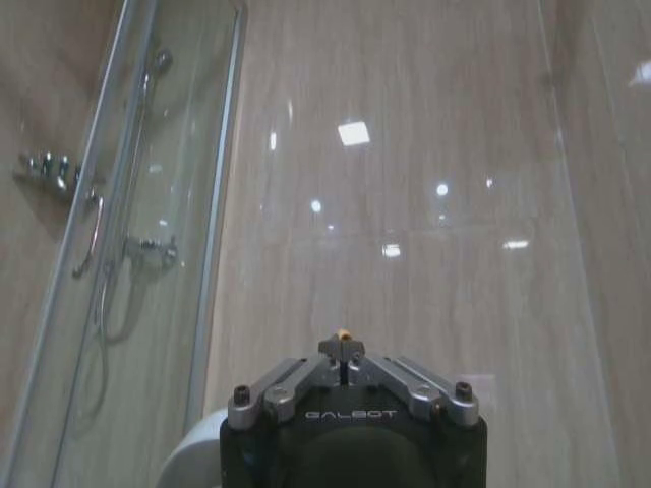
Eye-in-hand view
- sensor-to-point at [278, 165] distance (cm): 118.6
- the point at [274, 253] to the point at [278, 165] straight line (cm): 25.4
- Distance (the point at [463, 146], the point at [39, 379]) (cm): 112.9
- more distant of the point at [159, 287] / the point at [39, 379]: point at [159, 287]
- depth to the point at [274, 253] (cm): 109.9
